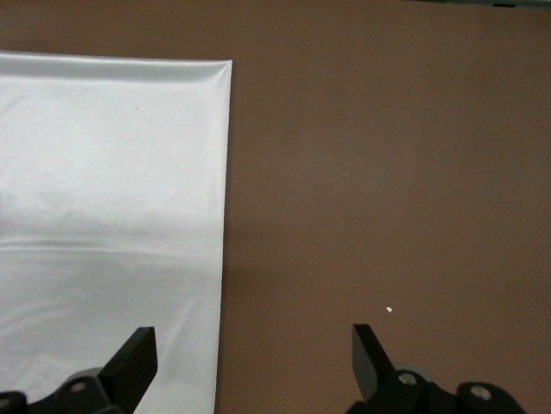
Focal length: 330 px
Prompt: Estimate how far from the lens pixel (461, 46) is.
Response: approximately 55.0 centimeters

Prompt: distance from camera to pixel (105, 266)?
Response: approximately 57.3 centimeters

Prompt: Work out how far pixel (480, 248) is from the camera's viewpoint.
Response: approximately 56.4 centimeters

